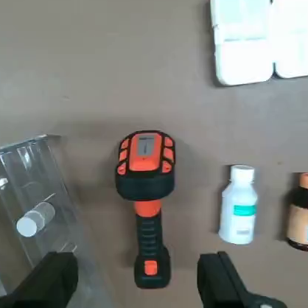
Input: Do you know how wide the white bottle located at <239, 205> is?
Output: About 4.4 cm.
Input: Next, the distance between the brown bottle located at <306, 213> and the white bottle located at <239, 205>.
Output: About 8.8 cm.
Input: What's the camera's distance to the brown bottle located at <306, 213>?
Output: About 36.5 cm.
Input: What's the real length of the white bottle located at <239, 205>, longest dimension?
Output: About 10.4 cm.
